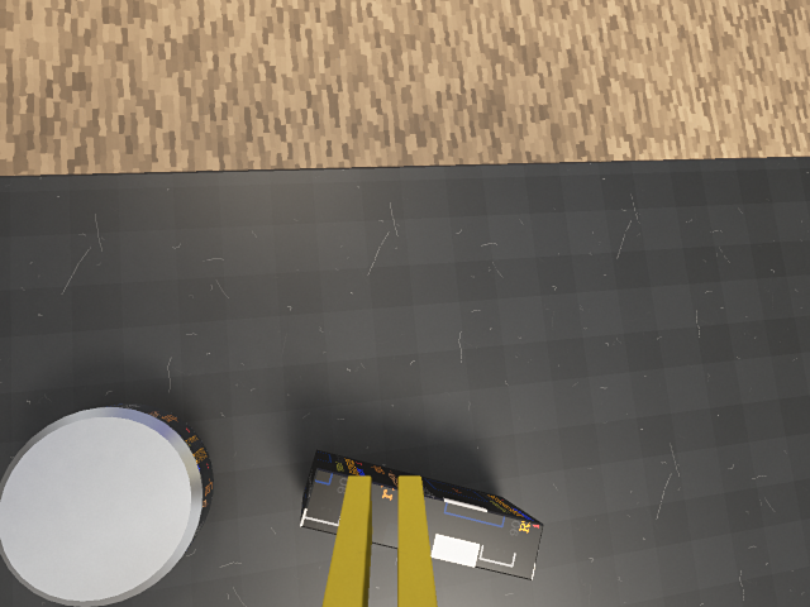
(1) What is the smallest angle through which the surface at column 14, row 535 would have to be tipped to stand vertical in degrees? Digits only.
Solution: 90
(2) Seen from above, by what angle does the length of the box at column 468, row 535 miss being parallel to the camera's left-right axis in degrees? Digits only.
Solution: 15
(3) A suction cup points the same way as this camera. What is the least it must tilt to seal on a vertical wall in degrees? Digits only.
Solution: 77
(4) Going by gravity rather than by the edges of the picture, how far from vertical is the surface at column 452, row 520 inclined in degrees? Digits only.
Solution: 90
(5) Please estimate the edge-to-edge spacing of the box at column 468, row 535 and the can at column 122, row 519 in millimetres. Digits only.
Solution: 45
